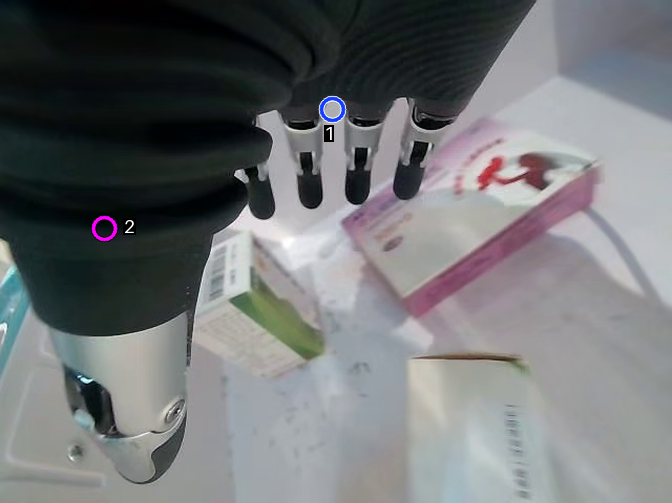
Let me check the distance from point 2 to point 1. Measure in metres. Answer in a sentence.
The estimated distance from point 1 to point 2 is 0.180 meters.
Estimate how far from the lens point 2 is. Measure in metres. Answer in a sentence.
Point 2 is at a depth of 0.044 meters.
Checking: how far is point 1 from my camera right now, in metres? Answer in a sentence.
Along the camera's viewing axis, point 1 is 0.199 meters out.
